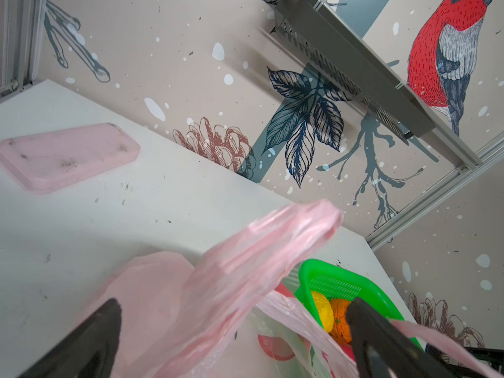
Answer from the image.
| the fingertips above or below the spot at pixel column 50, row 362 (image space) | Above. |
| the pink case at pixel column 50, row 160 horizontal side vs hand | Left. |
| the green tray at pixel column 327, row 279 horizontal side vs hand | Right. |
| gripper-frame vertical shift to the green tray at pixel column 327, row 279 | Down: 261 millimetres. |
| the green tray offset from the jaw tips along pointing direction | 240 millimetres. |
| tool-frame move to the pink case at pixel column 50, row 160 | Left: 264 millimetres / down: 37 millimetres / forward: 250 millimetres. |
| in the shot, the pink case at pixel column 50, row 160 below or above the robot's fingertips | Above. |
